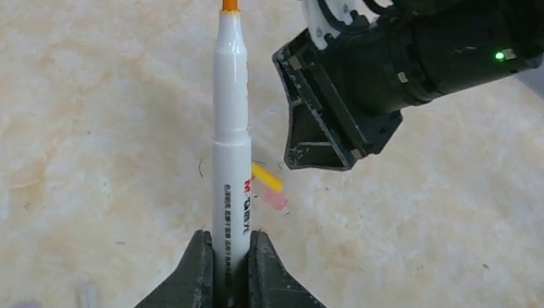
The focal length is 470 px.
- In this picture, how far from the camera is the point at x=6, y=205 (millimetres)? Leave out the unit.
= 370
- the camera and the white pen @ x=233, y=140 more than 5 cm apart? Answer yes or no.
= yes
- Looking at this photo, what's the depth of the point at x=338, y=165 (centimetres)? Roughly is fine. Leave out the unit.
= 37
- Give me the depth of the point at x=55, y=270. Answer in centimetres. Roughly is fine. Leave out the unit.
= 36
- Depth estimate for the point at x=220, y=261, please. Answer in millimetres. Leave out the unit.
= 121
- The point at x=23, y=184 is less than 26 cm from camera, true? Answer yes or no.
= no
